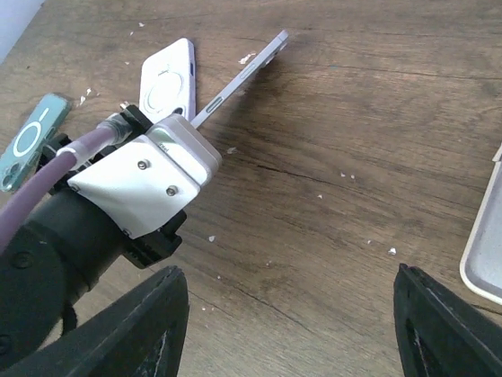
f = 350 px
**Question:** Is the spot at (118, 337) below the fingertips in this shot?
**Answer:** Yes.

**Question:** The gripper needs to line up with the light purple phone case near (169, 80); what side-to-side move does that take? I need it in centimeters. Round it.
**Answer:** I'd say 14cm to the left.

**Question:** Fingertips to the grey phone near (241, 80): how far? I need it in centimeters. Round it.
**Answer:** It measures 23cm.

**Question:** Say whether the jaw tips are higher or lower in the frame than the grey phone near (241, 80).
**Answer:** The jaw tips are lower in the frame.

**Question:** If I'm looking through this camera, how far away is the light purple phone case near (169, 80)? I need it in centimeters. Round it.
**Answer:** It's about 41cm away.

